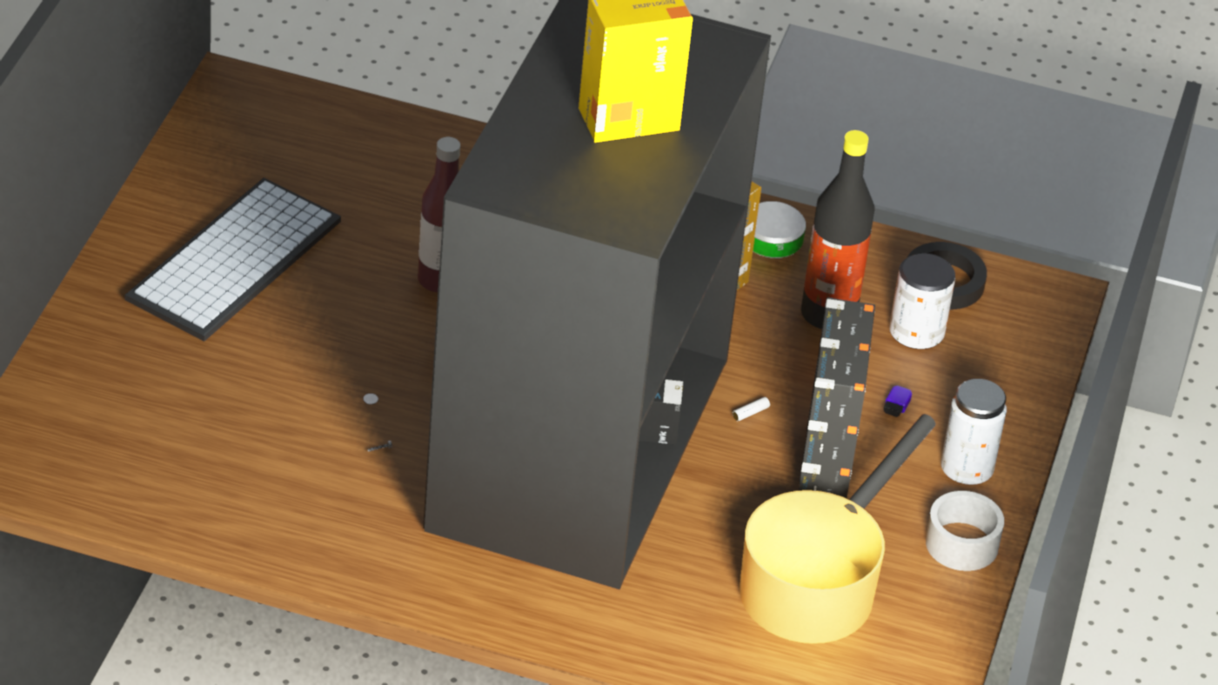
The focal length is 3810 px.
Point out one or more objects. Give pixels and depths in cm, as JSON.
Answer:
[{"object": "box", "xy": [837, 396], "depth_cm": 466.8}]

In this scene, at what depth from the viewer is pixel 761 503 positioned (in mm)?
4798

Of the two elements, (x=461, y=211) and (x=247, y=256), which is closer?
(x=461, y=211)

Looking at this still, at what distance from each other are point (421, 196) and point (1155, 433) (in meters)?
1.575

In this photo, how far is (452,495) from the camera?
4.657 m

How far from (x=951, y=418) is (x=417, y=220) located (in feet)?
2.672

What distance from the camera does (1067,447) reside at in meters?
6.165

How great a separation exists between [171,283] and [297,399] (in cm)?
25.8

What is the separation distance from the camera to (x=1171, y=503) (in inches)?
239.66

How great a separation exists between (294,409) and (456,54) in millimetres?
2027

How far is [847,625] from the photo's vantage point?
4626 millimetres

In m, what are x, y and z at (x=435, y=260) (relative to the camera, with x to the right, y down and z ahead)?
(-0.228, -0.108, 5.005)

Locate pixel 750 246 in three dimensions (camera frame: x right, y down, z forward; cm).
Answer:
(18.8, -12.8, 505.4)

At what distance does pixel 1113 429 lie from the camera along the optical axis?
501.8cm

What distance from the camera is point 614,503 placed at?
4.576 metres

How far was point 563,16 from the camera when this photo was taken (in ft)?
15.144

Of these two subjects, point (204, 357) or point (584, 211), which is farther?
point (204, 357)

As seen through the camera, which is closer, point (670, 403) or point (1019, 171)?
point (670, 403)
